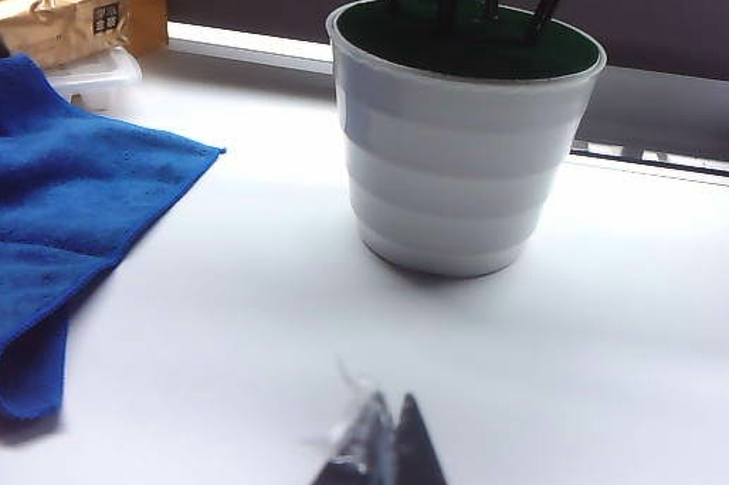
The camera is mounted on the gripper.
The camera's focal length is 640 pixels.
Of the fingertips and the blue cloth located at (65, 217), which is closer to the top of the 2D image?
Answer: the blue cloth located at (65, 217)
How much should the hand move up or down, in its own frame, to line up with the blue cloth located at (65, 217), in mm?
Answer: down 138 millimeters
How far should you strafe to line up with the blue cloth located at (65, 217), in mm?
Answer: left 226 millimeters
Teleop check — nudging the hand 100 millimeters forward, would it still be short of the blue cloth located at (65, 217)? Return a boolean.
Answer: true
